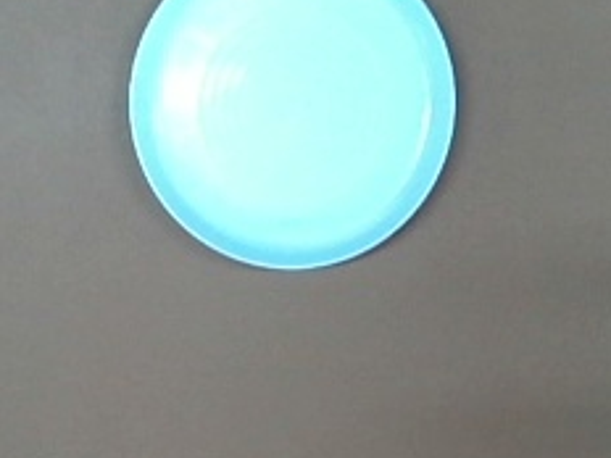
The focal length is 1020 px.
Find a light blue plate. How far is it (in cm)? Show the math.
Pixel: (293, 69)
Endpoints: (130, 101), (454, 101)
Apparent size = 454 - 130 = 324 px
Physical size ≈ 18.5 cm
Distance from the camera = focal length × physical size / apparent size = 1020 × 18.5 / 324 = 58.2 cm
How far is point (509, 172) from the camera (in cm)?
59.7
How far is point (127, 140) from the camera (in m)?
0.604
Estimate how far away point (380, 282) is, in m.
0.613
